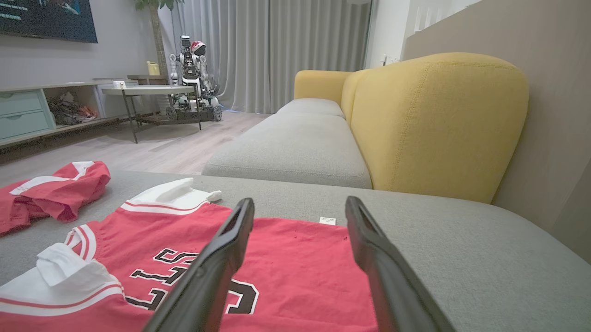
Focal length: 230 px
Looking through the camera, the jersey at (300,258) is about 0.292 metres away.
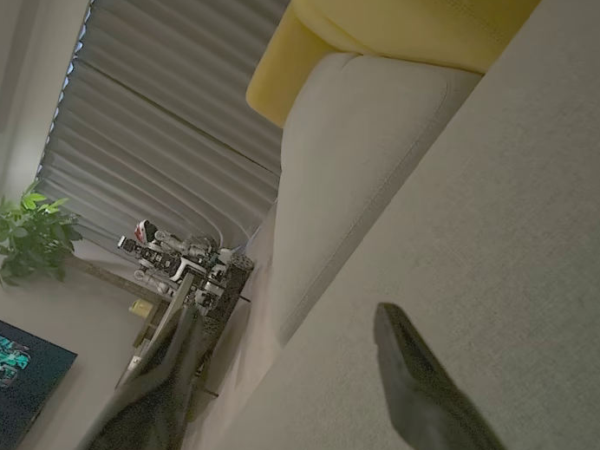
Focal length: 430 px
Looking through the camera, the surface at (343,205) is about 0.735 metres away.
